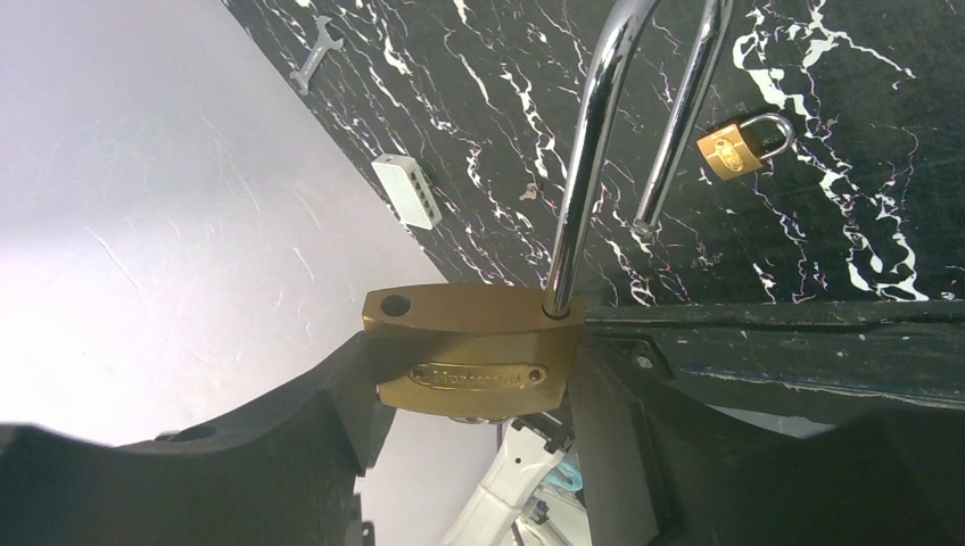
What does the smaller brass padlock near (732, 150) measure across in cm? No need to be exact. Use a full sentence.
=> The width across the smaller brass padlock near (732, 150) works out to 3 cm.
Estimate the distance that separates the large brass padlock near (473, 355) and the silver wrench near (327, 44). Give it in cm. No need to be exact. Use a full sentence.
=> The silver wrench near (327, 44) lies at a distance from the large brass padlock near (473, 355) of about 55 cm.
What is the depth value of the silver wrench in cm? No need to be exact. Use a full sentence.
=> Measured from the camera, the silver wrench is 57 cm away.
